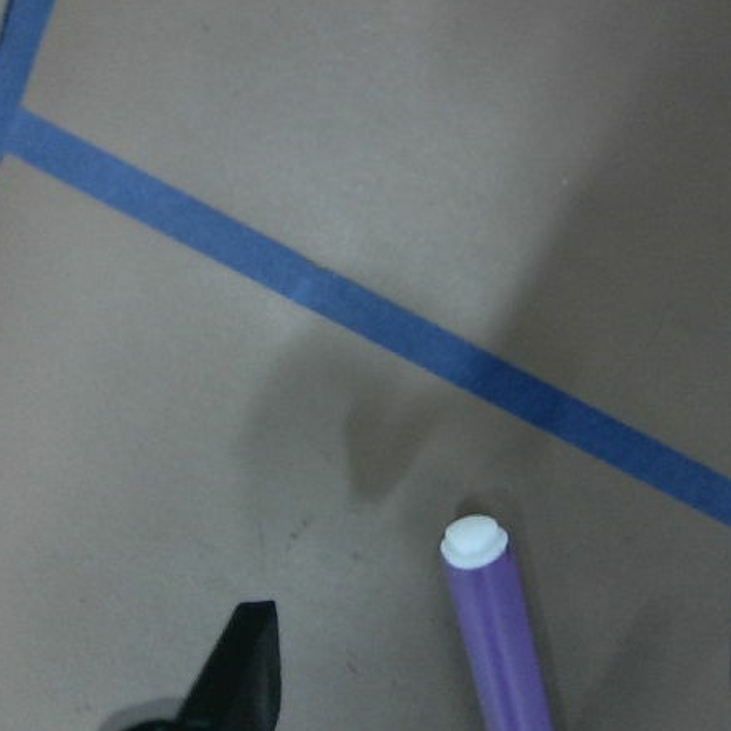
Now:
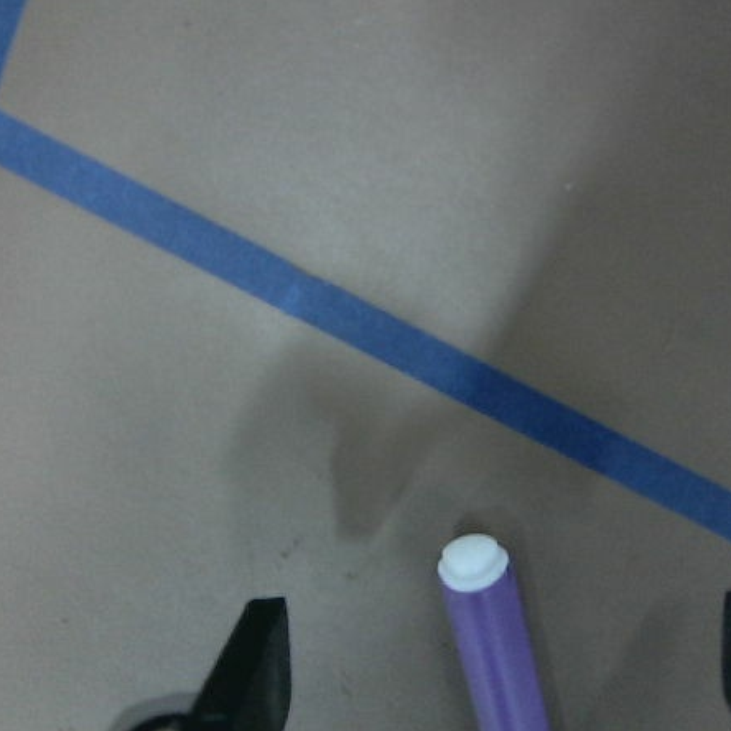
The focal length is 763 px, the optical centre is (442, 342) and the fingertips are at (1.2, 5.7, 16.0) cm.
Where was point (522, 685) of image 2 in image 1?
[522, 659]
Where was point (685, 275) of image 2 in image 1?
[676, 267]
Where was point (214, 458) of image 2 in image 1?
[228, 443]
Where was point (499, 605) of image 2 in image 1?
[500, 582]
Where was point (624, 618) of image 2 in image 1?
[620, 595]
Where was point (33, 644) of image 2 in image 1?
[53, 623]
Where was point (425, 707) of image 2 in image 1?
[428, 683]
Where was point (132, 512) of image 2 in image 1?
[149, 495]
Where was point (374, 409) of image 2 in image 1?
[380, 395]
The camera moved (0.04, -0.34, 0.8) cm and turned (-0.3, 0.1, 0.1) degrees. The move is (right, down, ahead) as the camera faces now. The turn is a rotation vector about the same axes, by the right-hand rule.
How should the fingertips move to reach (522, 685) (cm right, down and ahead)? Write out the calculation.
Same point in image 1: (522, 659)
Lens distortion: small
With the camera's turn undone = (522, 659) rotated by (0.3, -0.1, -0.1) degrees = (521, 654)
Shift in y = 654 - 685 = -31 px
Pixels from centre = 654 - 342 = 312 px
Depth = (focal length * move down - pixels from centre * move ahead) / shift = (763 * (-0.34) - 312 * 0.8) / (-31) = (-259.42 - 249.6) / (-31) = -509.02 / (-31) = 16.4 cm
Right of the camera = (x - centre x) * depth / focal length = (522 - 442) * 16.4 / 763 = 1.7 cm
Down from the camera = (y - centre y) * depth / focal length = (685 - 342) * 16.4 / 763 = 7.4 cm
From the fingertips = (right, down, depth) - fingertips = (1.7, 7.4, 16.4) - (1.2, 5.7, 16.0) = (0.5, 1.7, 0.4) cm
Would closing now pinch that exact spot? maybe
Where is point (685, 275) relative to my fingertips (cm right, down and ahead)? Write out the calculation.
Same point in image 1: (676, 267)
Lens distortion: small, but there's too little parallax to triangulate reliably
Estimated depth: about 15.0 cm
Right of the camera = (x - centre x) * depth / focal length = (685 - 442) * 15.0 / 763 = 4.8 cm
Down from the camera = (y - centre y) * depth / focal length = (275 - 342) * 15.0 / 763 = -1.3 cm
From the fingertips = (right, down, depth) - fingertips = (4.8, -1.3, 15.0) - (1.2, 5.7, 16.0) = (3.6, -7.0, -1.0) cm
Would closing now pinch that exact spot? no
